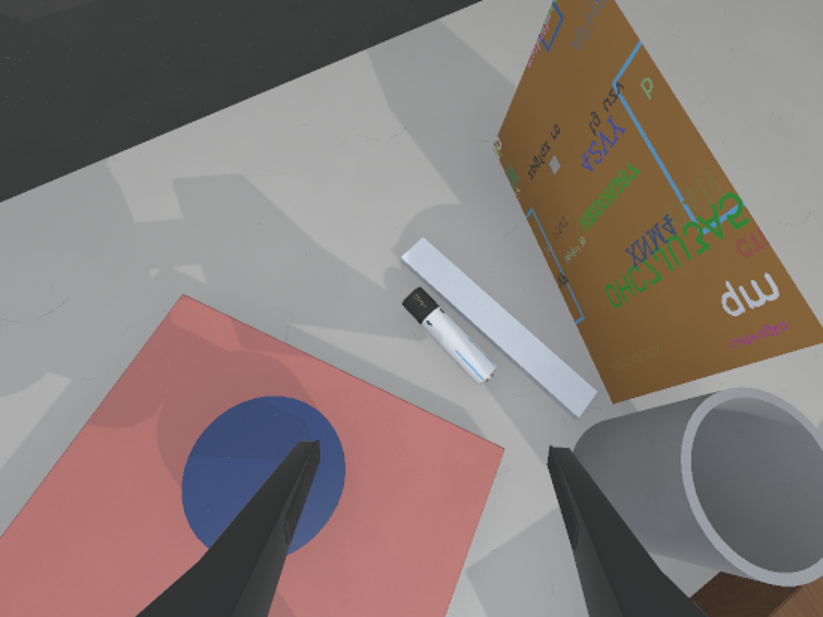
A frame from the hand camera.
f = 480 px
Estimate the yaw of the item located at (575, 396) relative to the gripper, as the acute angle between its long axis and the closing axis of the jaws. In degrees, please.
40°
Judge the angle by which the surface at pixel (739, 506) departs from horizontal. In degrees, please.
90°
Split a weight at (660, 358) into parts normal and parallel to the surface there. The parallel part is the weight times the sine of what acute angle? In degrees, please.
90°
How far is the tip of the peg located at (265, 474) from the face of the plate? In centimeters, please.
1.3 cm
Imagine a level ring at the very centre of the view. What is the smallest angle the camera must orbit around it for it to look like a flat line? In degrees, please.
70°
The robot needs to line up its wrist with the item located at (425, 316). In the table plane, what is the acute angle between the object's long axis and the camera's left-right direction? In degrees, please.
47°
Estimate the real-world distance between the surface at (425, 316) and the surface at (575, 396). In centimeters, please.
6.7 cm
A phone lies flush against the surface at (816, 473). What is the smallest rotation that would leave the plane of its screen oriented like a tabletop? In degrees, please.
90°
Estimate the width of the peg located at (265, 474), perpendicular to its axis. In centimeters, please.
4.5 cm
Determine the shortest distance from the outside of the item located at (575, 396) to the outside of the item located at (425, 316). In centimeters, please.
0.5 cm
